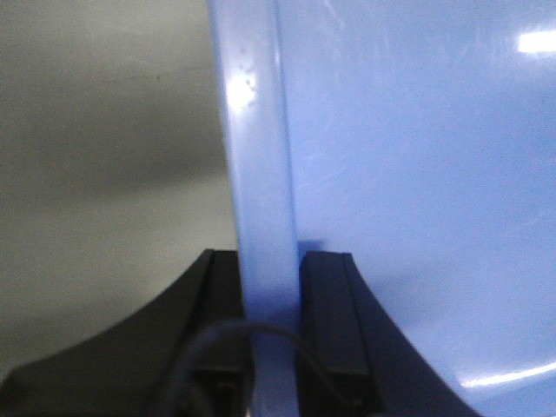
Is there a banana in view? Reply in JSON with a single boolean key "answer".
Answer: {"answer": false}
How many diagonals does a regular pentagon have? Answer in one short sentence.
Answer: A regular pentagon has five diagonals.
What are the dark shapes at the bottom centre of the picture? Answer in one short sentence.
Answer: They are the black fingers of the gripper.
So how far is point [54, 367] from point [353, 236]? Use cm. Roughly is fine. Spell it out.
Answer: ten centimetres
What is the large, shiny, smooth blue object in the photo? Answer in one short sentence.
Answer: It looks like a blue plastic tray or bin with a raised rim.
